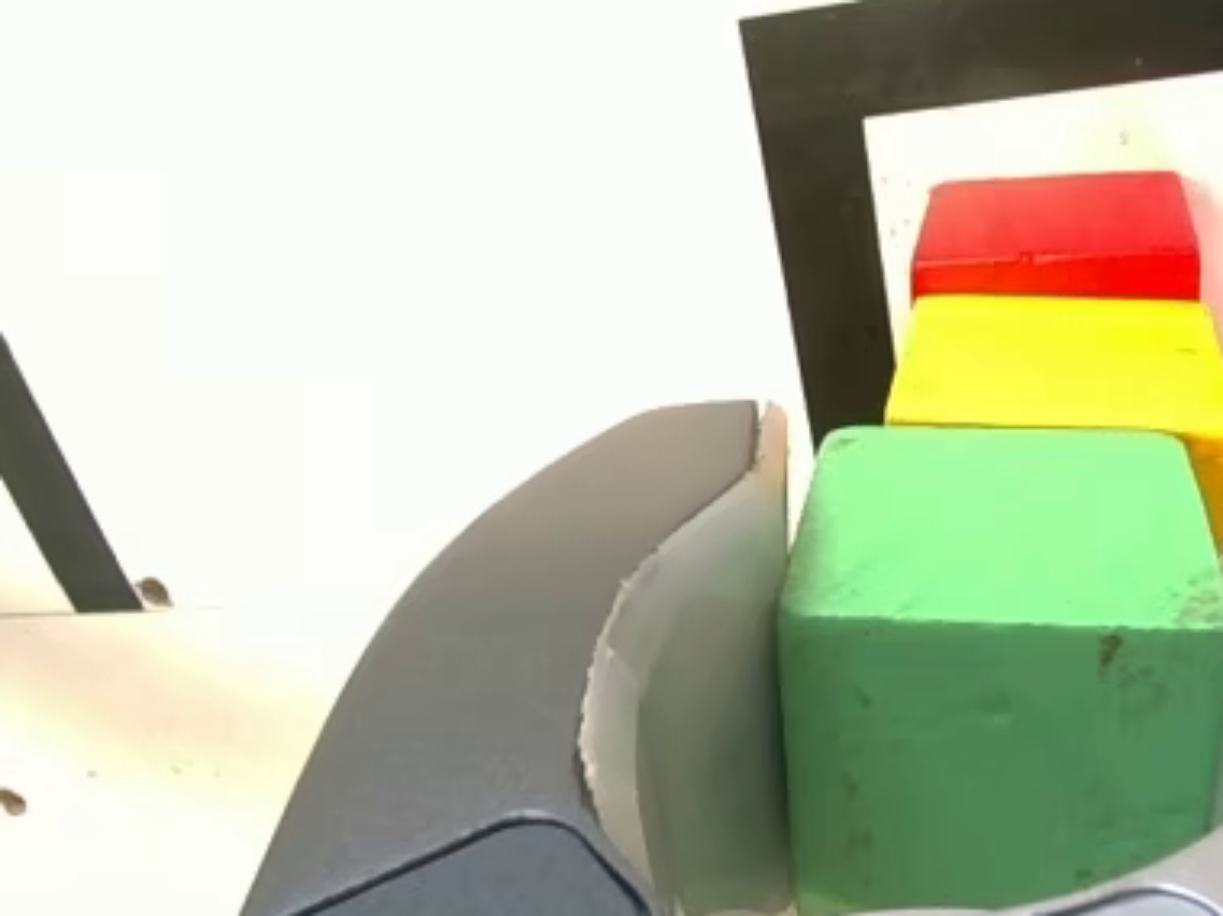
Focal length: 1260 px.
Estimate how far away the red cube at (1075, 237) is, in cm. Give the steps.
Actual size ≈ 4.1 cm
Opposite edges: (918, 237), (1198, 237)
Size in the image = 1198 - 918 = 280 px
Depth = focal length × actual size / size in the image = 1260 × 4.1 / 280 = 18.4 cm
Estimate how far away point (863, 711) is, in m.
0.111
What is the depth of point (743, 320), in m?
0.232
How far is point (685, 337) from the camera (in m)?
0.236
